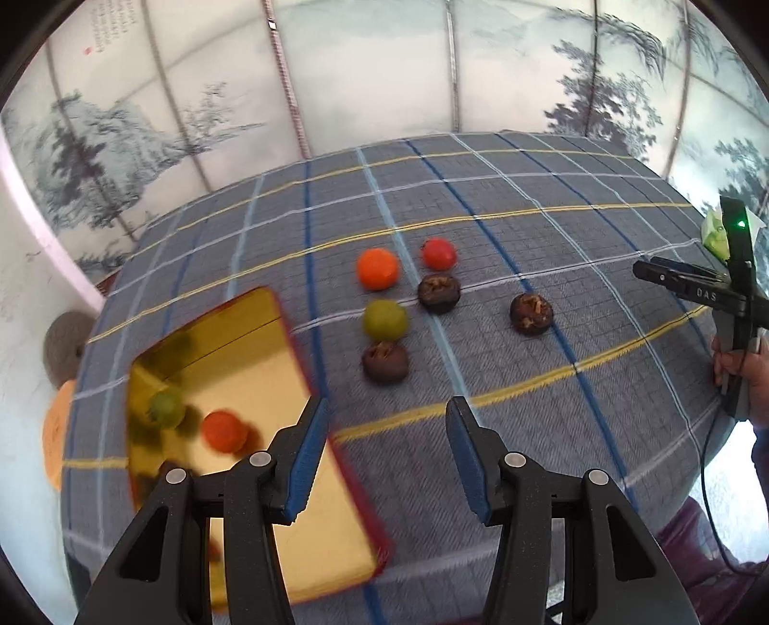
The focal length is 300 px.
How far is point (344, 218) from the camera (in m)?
0.37
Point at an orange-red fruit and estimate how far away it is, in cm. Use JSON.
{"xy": [224, 431], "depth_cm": 18.8}
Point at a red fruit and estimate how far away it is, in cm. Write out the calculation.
Position in the image: (439, 254)
Endpoints: (420, 254), (457, 254)
Span in pixels = 457 - 420 = 37 px
Actual span ≈ 3.6 cm
Distance = focal length * actual span / span in pixels = 300 * 3.6 / 37 = 29.2 cm
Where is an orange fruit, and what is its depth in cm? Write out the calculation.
Position in the image: (378, 268)
Endpoints: (355, 269), (400, 269)
Span in pixels = 400 - 355 = 45 px
Actual span ≈ 4.2 cm
Distance = focal length * actual span / span in pixels = 300 * 4.2 / 45 = 28.0 cm
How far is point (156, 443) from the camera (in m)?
0.20
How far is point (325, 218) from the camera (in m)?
0.38
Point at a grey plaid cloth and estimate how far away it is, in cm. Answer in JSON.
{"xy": [553, 202], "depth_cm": 35.1}
